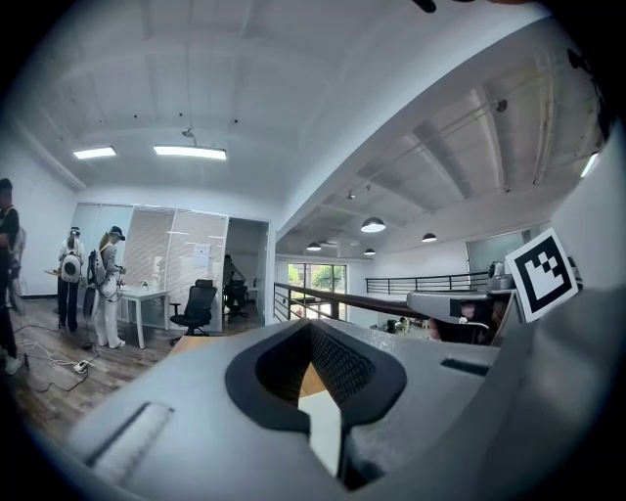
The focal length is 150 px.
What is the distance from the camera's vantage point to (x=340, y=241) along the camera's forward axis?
5.743m

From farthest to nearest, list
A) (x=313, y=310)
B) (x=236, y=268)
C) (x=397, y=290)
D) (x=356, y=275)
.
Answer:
(x=356, y=275) > (x=397, y=290) > (x=236, y=268) > (x=313, y=310)

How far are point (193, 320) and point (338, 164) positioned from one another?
8.830ft

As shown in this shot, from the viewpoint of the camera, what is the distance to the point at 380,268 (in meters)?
6.692

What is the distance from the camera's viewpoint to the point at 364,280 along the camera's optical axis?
7132 millimetres

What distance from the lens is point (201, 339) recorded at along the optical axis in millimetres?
657

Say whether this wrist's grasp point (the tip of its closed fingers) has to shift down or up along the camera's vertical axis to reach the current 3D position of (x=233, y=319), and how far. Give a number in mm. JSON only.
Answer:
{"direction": "down", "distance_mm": 1715}

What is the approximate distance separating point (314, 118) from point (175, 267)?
11.730 feet

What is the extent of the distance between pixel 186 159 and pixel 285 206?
237.7 cm

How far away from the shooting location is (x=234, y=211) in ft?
9.147

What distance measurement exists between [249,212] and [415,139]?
359.4 centimetres

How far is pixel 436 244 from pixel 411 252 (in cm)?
110.1

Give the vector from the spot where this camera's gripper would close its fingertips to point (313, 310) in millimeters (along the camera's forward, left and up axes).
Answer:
(1553, -27, -695)

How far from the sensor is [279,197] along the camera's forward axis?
10.739ft

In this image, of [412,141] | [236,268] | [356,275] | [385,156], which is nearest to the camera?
[412,141]

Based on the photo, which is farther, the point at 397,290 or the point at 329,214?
the point at 397,290

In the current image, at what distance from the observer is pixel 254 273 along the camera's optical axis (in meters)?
5.033

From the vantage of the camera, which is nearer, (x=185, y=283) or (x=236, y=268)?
(x=185, y=283)

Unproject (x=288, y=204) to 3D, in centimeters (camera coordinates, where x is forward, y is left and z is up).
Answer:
(274.5, 43.2, 82.0)

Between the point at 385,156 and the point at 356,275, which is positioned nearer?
the point at 385,156

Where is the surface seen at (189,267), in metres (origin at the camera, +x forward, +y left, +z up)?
(2.263, 2.243, -0.371)

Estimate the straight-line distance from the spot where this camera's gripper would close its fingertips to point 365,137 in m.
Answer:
1.315

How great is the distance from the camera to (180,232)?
7.427 feet

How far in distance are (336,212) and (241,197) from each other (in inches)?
122.96

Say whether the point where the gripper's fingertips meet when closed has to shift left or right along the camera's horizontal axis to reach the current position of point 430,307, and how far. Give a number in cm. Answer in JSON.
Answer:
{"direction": "right", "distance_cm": 13.2}

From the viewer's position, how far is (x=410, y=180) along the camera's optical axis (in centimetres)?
322.0

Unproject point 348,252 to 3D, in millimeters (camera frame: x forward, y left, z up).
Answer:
(5933, -1568, -218)
